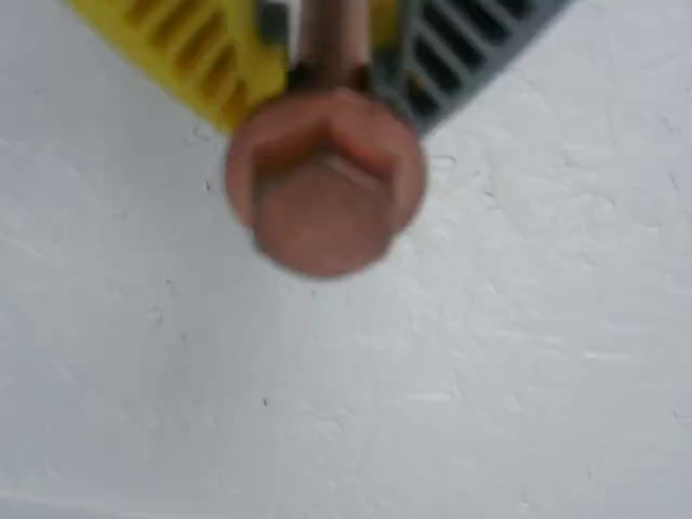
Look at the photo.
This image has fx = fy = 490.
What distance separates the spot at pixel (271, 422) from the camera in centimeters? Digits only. 23.3
